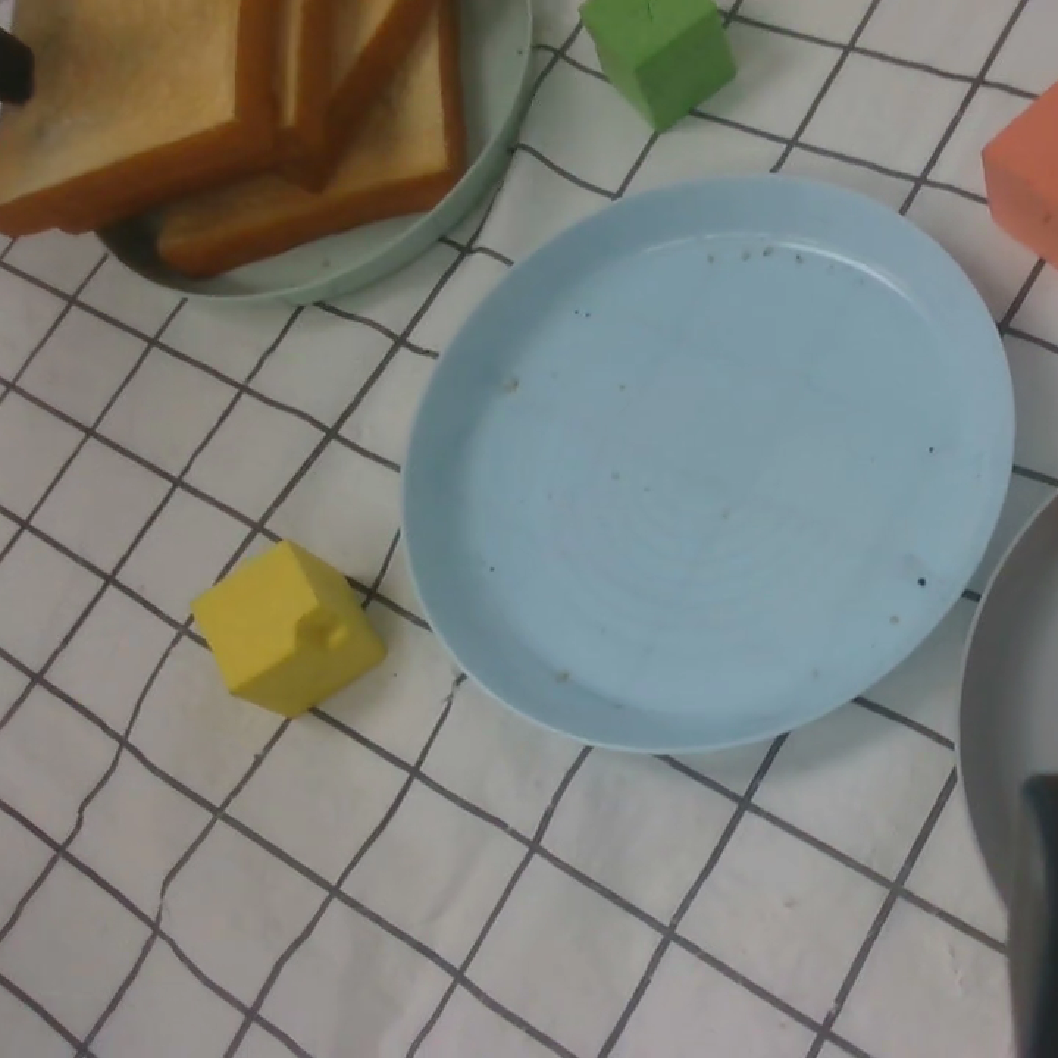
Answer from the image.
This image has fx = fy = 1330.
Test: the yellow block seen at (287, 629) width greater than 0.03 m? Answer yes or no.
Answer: Yes.
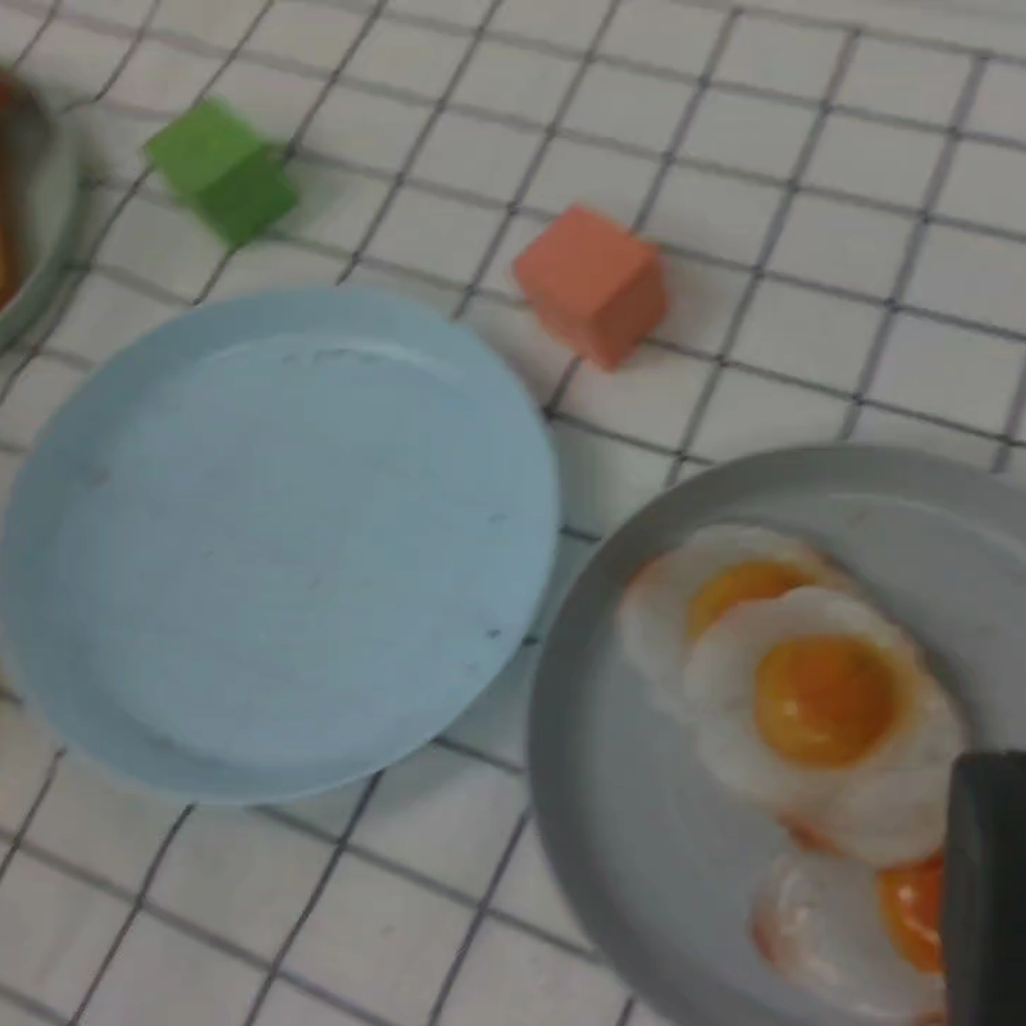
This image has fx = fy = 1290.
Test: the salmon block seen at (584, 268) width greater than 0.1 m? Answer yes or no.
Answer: No.
